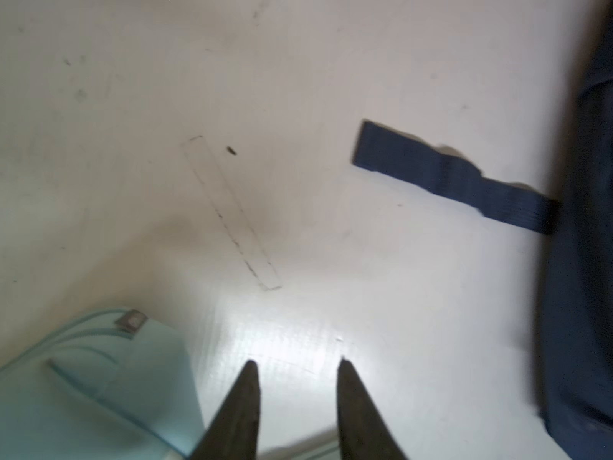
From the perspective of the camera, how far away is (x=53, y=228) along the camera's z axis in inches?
4.79

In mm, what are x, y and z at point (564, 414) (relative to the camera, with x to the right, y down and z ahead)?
(182, 122, 186)

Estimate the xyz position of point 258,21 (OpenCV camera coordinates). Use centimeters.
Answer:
(-2.5, -10.1, 13.2)

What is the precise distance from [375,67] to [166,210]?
0.449 feet

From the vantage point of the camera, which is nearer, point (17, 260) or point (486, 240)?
point (17, 260)

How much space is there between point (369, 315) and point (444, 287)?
0.055 metres

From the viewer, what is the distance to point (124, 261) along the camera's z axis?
0.427 feet

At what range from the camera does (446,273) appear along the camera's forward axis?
0.568ft

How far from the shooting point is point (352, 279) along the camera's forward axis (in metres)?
0.160

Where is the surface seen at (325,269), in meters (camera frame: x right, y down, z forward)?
(0.011, 0.022, 0.155)

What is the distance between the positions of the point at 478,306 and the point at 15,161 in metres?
0.275

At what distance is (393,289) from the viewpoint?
0.167 metres

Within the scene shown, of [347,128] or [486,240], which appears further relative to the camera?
[486,240]

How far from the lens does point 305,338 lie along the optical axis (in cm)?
15.9

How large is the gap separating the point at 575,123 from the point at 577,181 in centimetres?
4.4

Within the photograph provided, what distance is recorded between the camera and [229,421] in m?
0.066

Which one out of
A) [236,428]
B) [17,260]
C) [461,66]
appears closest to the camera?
[236,428]

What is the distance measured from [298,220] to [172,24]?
11.1cm

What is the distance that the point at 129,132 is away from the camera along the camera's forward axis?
0.125 metres

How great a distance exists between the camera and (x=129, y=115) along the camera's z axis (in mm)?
124

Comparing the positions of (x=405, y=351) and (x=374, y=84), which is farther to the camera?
(x=405, y=351)

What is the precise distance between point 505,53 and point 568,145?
7.7 centimetres

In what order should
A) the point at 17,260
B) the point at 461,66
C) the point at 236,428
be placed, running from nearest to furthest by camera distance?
the point at 236,428
the point at 17,260
the point at 461,66
